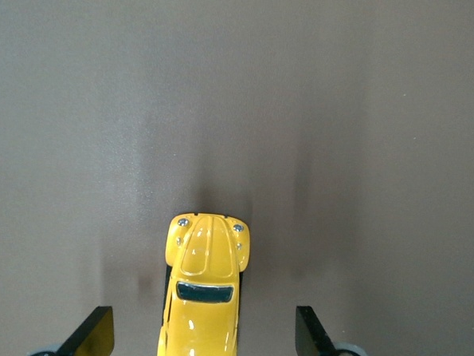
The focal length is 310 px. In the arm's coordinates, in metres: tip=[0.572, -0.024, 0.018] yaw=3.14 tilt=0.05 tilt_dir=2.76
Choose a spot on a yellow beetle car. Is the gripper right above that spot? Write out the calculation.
Yellow beetle car: pixel (203, 299)
Where the gripper would land: (205, 312)
Offset right in the picture ≈ 0.000 m
Offset up in the picture ≈ 0.011 m
Picture right, in the arm's axes = (cos(yaw), sin(yaw)) = (cos(3.14), sin(3.14)) = (-1.000, 0.002)
Picture up, in the arm's axes = (-sin(yaw), cos(yaw)) = (-0.002, -1.000)
Move = offset right · picture right + offset up · picture up = 0.000 · (-1.000, 0.002) + 0.011 · (-0.002, -1.000) = (0.000, -0.011) m
New position = tip + move = (0.572, -0.024) + (0.000, -0.011) = (0.572, -0.035) m
Length of the move = √(0.000² + (-0.011)²) = 0.011 m
Lined up (within 0.02 m)? 0.011 < 0.02, so yes
